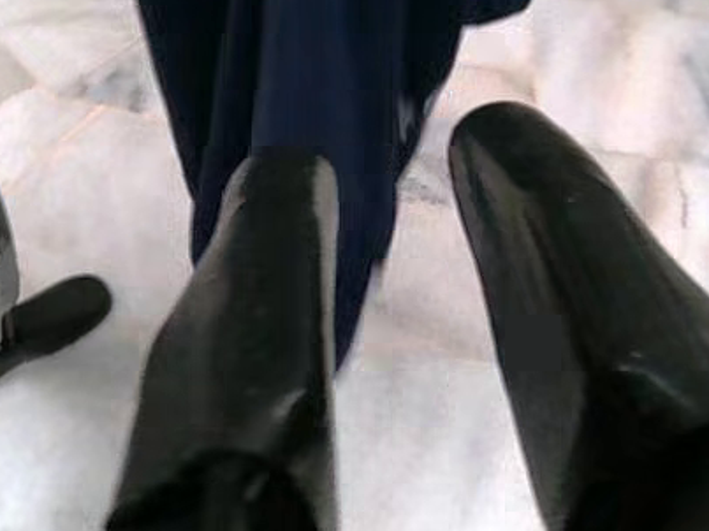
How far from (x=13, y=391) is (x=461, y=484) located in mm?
499

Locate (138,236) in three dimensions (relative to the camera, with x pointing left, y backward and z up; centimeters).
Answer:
(26.2, -84.9, 3.5)

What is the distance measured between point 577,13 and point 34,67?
0.782 m

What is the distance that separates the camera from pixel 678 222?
94.9cm

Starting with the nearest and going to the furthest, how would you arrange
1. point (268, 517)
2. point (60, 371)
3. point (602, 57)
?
point (268, 517) < point (60, 371) < point (602, 57)

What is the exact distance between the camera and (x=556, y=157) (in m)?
0.086

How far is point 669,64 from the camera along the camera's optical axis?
1.040 meters

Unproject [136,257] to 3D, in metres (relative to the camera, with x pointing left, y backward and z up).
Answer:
(0.260, -0.839, 0.010)

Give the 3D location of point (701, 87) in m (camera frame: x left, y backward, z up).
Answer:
(-0.506, -1.031, 0.261)

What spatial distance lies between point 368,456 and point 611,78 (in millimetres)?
638

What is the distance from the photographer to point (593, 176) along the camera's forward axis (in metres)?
0.083

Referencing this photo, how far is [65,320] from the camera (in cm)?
76.5

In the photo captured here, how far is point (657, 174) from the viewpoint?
970 mm

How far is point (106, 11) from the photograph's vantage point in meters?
0.960

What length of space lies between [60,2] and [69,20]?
0.033 metres

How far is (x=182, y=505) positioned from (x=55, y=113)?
36.52 inches

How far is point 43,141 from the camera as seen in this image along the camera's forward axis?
0.878 m

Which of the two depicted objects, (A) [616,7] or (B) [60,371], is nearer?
(B) [60,371]

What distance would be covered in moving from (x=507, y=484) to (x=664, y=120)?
1.835 feet

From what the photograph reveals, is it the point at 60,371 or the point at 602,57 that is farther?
the point at 602,57

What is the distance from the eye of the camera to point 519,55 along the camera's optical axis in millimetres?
1012

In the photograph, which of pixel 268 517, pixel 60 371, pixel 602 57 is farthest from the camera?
pixel 602 57

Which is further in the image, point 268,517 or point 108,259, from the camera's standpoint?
point 108,259
